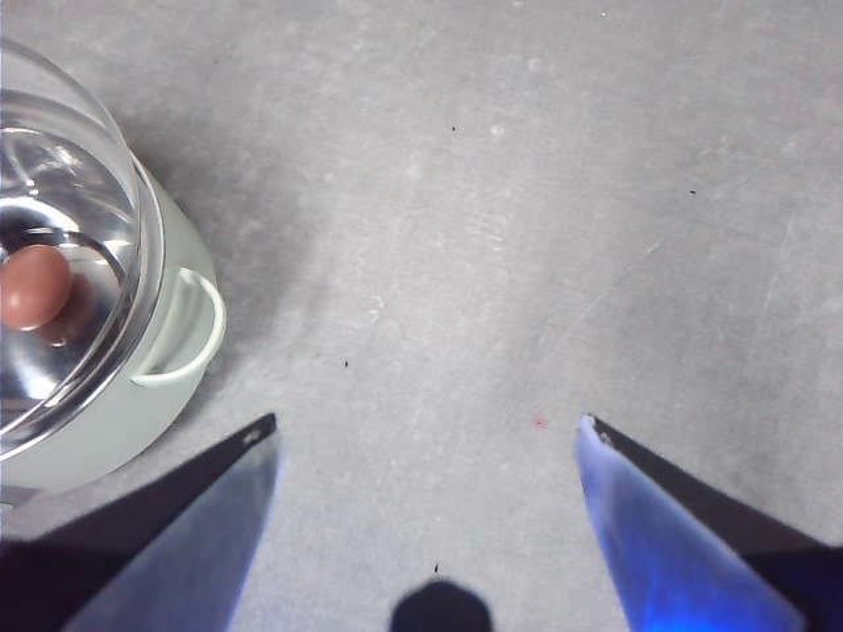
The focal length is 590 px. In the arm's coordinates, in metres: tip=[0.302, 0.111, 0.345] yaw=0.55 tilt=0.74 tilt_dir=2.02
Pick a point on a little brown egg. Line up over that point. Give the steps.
Little brown egg: pixel (33, 287)
Where the gripper would land: (382, 508)
Error right in the picture ~ -0.232 m
Error up in the picture ~ 0.126 m
Picture right, in the arm's axes = (cos(yaw), sin(yaw)) = (cos(0.55), sin(0.55)) = (0.853, 0.523)
Picture up, in the arm's axes = (-sin(yaw), cos(yaw)) = (-0.523, 0.853)
Move = error right * picture right + error up * picture up = -0.232 * (0.853, 0.523) + 0.126 * (-0.523, 0.853) = (-0.264, -0.014) m
Target = tip + move = (0.302, 0.111) + (-0.264, -0.014) = (0.038, 0.097) m
Distance to move = sqrt((-0.264)**2 + (-0.014)**2) = 0.264 m
Lined up to begin with (within 0.02 m)? 0.264 >= 0.02, so no
